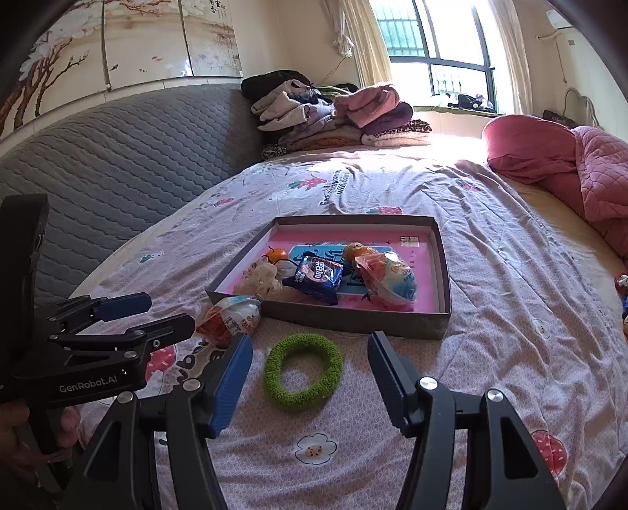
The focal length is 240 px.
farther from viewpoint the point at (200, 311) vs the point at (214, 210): The point at (214, 210)
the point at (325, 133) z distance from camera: 46.6in
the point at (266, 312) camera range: 11.0in
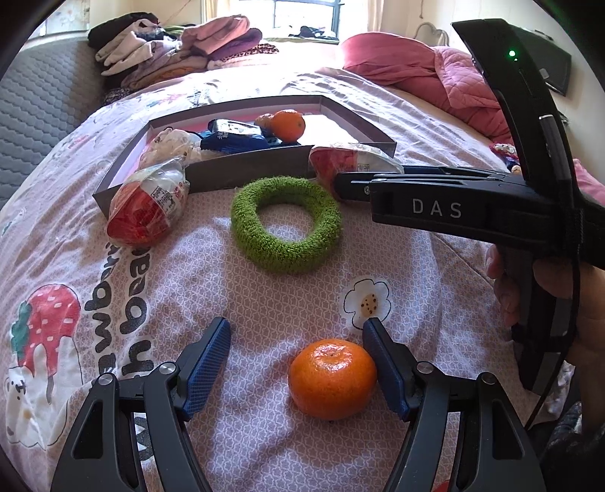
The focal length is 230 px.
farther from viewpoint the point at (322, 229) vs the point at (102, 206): The point at (102, 206)
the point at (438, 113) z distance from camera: 19.7in
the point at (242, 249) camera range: 5.3in
